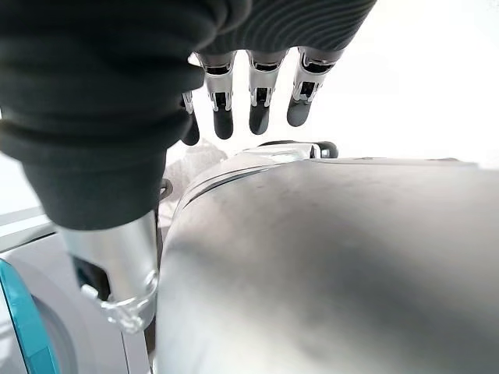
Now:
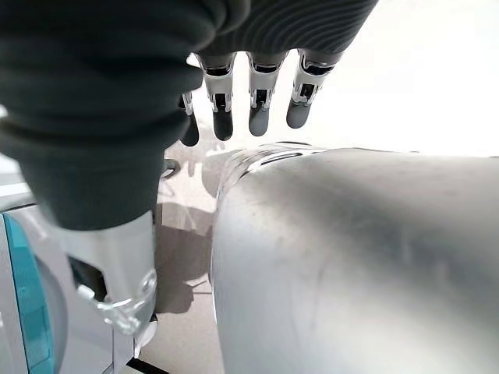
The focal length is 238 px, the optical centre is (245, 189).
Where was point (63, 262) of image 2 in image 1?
[63, 299]
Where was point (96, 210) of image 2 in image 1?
on the gripper
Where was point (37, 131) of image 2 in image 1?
on the gripper
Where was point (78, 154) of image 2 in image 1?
on the gripper
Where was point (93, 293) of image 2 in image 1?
on the gripper
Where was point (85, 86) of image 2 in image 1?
on the gripper
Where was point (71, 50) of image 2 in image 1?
on the gripper
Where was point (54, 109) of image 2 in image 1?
on the gripper
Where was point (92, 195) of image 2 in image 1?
on the gripper
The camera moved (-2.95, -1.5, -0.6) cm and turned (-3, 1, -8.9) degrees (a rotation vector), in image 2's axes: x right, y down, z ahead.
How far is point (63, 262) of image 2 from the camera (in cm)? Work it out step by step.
In image 1: (63, 299)
Lens distortion: small
With the camera's turn undone = (63, 299) rotated by (3, -1, 8.9) degrees = (46, 256)
Disparity in x = 46 - 63 = -17 px
Pixels from centre = 46 - 245 = -199 px
Depth = (focal length · move right - pixels from centre · move ahead) / disparity = (238 · (-2.95) - (-199) · (-0.6)) / (-17) = (-702.1 - 119.4) / (-17) = -821.5 / (-17) = 48.3 cm
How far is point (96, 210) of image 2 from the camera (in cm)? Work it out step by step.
In image 1: it moves with the camera, so can't triangulate
Depth by eye ≈ 5.4 cm
